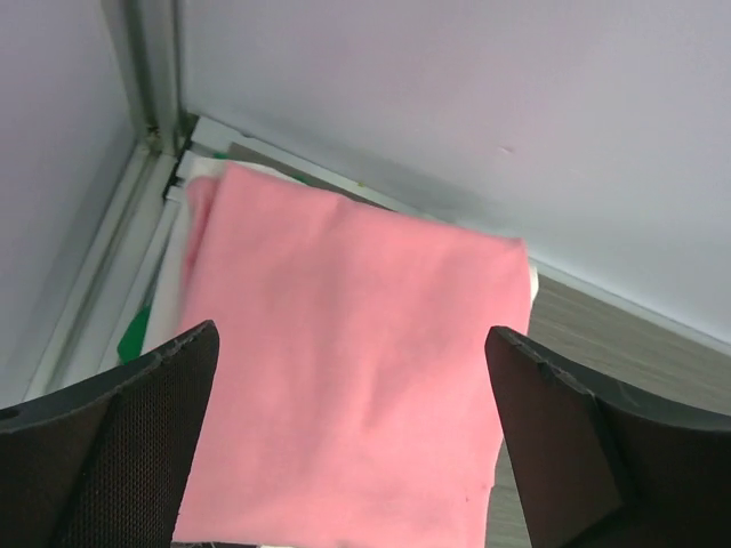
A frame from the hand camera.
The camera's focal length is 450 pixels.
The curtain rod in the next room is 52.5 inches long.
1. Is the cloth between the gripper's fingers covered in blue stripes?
No, the cloth is plain pink with no stripes.
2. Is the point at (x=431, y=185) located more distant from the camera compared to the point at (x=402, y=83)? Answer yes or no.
yes
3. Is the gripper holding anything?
Nothing; its fingers are open
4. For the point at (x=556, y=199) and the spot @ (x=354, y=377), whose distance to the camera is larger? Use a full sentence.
Ranking the point at (x=556, y=199) and the spot @ (x=354, y=377) by depth, the farther comes out as the point at (x=556, y=199).
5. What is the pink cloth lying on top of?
The pink cloth is lying on top of something white.
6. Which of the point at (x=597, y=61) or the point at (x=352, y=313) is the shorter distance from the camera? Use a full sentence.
The point at (x=597, y=61) and the point at (x=352, y=313) differ in depth, and the closer of them is the point at (x=597, y=61).
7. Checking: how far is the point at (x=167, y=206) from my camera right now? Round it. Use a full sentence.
The distance between the lens and the point at (x=167, y=206) is 11 in.
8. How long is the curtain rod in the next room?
52.5 inches
